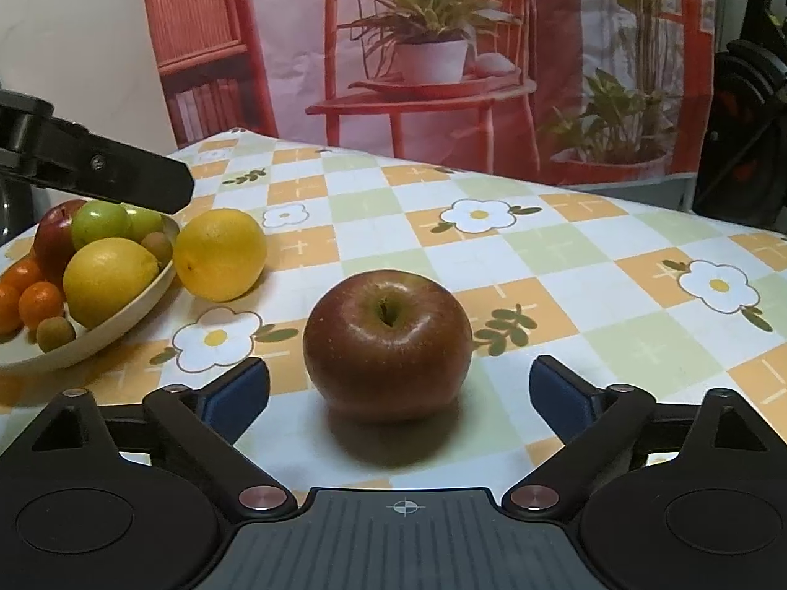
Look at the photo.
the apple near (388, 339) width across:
6.5 cm
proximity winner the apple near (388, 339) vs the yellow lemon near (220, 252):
The apple
